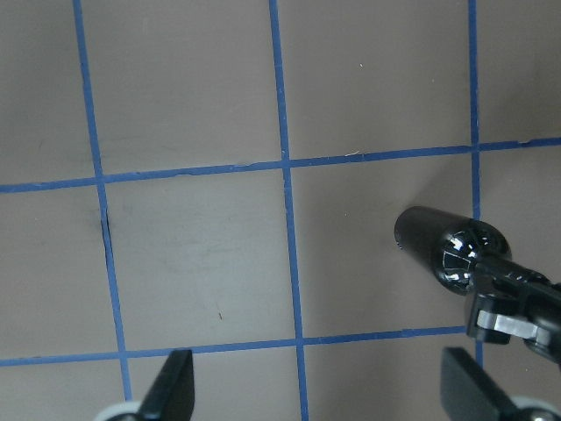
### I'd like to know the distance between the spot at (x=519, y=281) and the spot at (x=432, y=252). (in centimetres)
Roughly 10.5 centimetres in a straight line.

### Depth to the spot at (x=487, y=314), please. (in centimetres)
Maybe 23.9 centimetres.

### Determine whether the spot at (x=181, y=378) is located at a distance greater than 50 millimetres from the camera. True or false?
true

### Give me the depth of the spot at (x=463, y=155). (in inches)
Close to 20.3 inches.

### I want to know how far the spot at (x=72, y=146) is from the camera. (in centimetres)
It's roughly 51.8 centimetres from the lens.

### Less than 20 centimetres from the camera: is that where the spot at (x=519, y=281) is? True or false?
false

